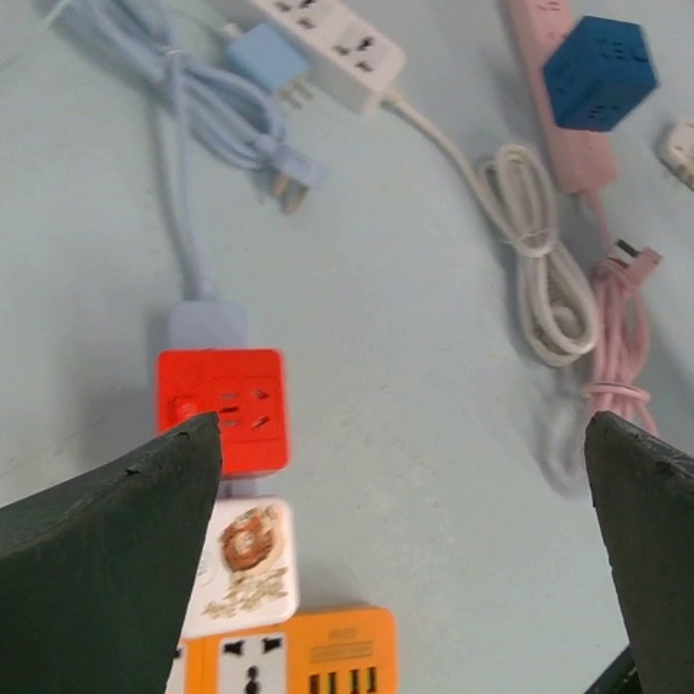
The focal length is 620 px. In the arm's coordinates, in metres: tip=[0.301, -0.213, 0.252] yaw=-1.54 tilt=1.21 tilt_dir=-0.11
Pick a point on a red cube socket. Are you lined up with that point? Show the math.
Red cube socket: at (227, 382)
Going straight down, the gripper lands at: (260, 502)
Gap right in the picture ≈ -0.031 m
Gap up in the picture ≈ 0.049 m
Picture right, in the arm's axes = (cos(yaw), sin(yaw)) = (cos(-1.54), sin(-1.54)) = (0.031, -1.000)
Picture up, in the arm's axes = (-sin(yaw), cos(yaw)) = (1.000, 0.031)
Move = gap right · picture right + gap up · picture up = -0.031 · (0.031, -1.000) + 0.049 · (1.000, 0.031) = (0.048, 0.033) m
Target = tip + move = (0.301, -0.213) + (0.048, 0.033) = (0.349, -0.180) m
Length of the move = √(0.048² + 0.033²) = 0.058 m
Lined up (within 0.02 m)? 0.058 ≥ 0.02, so no
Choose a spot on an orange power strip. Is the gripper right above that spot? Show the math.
Orange power strip: at (326, 654)
Going straight down, the gripper lands at: (260, 502)
Gap right in the picture ≈ 0.037 m
Gap up in the picture ≈ -0.080 m
Picture right, in the arm's axes = (cos(yaw), sin(yaw)) = (cos(-1.54), sin(-1.54)) = (0.031, -1.000)
Picture up, in the arm's axes = (-sin(yaw), cos(yaw)) = (1.000, 0.031)
Move = gap right · picture right + gap up · picture up = 0.037 · (0.031, -1.000) + (-0.080) · (1.000, 0.031) = (-0.079, -0.039) m
Target = tip + move = (0.301, -0.213) + (-0.079, -0.039) = (0.222, -0.252) m
Length of the move = √((-0.079)² + (-0.039)²) = 0.088 m
Lined up (within 0.02 m)? 0.088 ≥ 0.02, so no
